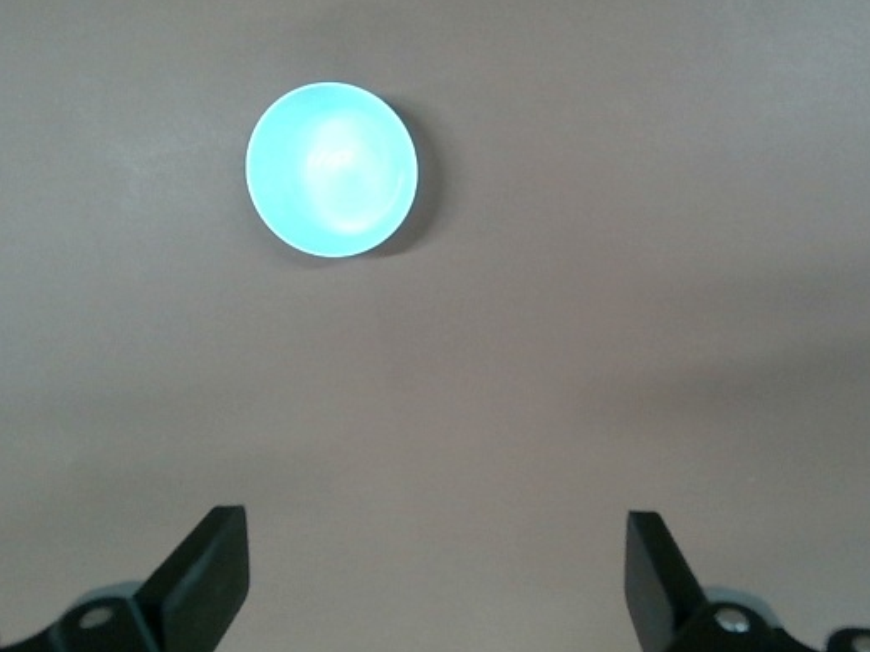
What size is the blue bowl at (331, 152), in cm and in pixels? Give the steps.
Physical size ≈ 12.2 cm
Edge pixels: (331, 83), (331, 256)
Size in pixels = 256 - 83 = 173 px
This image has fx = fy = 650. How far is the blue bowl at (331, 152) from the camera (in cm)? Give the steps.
Depth = focal length · physical size / size in pixels = 650 · 12.2 / 173 = 45.8 cm
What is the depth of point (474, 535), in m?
0.538
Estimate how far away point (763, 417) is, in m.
0.516
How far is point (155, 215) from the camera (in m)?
0.503
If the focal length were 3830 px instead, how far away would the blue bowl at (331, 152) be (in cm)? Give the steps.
Depth = focal length · physical size / size in pixels = 3830 · 12.2 / 173 = 270.1 cm
